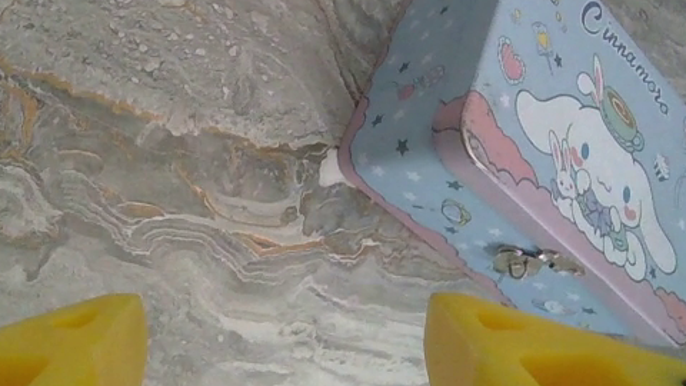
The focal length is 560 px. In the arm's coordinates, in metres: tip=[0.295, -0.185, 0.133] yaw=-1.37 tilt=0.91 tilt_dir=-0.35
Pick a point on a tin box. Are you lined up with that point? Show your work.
Tin box: at (542, 127)
Spot straight below the gripper: (87, 302)
Gap right in the picture ≈ 0.153 m
Gap up in the picture ≈ 0.067 m
Picture right, in the arm's axes = (cos(yaw), sin(yaw)) = (cos(-1.37), sin(-1.37)) = (0.199, -0.980)
Picture up, in the arm's axes = (-sin(yaw), cos(yaw)) = (0.980, 0.199)
Move = gap right × picture right + gap up × picture up = 0.153 × (0.199, -0.980) + 0.067 × (0.980, 0.199) = (0.096, -0.137) m
Goal = tip + move = (0.295, -0.185) + (0.096, -0.137) = (0.391, -0.322) m
Distance to move = √(0.096² + (-0.137)²) = 0.167 m
Lined up (within 0.02 m)? 0.167 ≥ 0.02, so no
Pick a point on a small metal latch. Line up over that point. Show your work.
Small metal latch: at (516, 262)
Spot straight below the gripper: (87, 302)
Gap right in the picture ≈ 0.172 m
Gap up in the picture ≈ 0.015 m
Picture right, in the arm's axes = (cos(yaw), sin(yaw)) = (cos(-1.37), sin(-1.37)) = (0.199, -0.980)
Picture up, in the arm's axes = (-sin(yaw), cos(yaw)) = (0.980, 0.199)
Move = gap right × picture right + gap up × picture up = 0.172 × (0.199, -0.980) + 0.015 × (0.980, 0.199) = (0.049, -0.166) m
Goal = tip + move = (0.295, -0.185) + (0.049, -0.166) = (0.344, -0.351) m
Distance to move = √(0.049² + (-0.166)²) = 0.173 m
Lined up to begin with (within 0.02 m)? 0.173 ≥ 0.02, so no
